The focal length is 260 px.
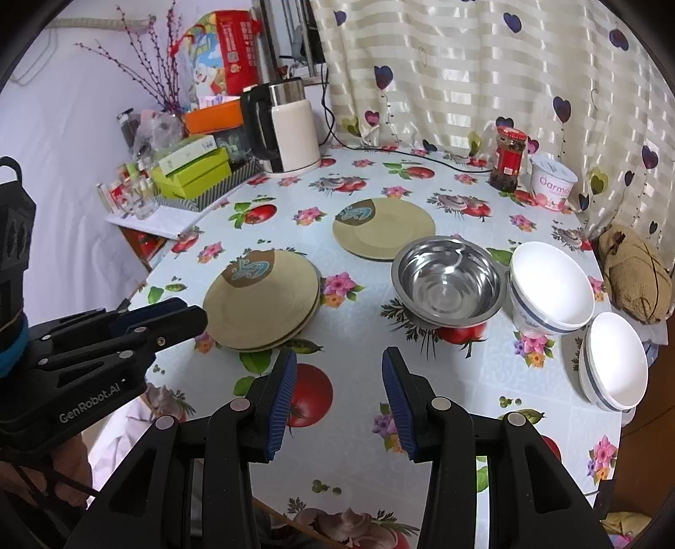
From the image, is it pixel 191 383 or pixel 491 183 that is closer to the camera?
pixel 191 383

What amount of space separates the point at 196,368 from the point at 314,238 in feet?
0.81

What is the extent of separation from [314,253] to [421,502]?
326 mm

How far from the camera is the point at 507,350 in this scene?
227mm

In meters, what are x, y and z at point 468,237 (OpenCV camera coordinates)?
(0.198, -0.075, 0.350)

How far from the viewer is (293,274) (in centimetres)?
31.9

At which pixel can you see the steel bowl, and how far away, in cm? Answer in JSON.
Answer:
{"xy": [449, 283], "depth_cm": 29.6}

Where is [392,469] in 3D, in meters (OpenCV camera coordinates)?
(0.047, 0.152, 0.175)

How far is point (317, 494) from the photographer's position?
16.7 centimetres

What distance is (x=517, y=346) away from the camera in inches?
8.93

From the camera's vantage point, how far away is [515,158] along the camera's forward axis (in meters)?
0.38

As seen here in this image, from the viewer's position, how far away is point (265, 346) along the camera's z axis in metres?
0.26

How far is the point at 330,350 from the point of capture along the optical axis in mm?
261

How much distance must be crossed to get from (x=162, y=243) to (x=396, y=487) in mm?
1117

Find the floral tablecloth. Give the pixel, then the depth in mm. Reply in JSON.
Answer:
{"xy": [358, 338], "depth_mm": 267}

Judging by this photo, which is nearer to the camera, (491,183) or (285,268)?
(285,268)

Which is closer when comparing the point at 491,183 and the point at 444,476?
the point at 444,476

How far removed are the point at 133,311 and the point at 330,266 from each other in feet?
0.82

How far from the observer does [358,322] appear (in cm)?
27.9
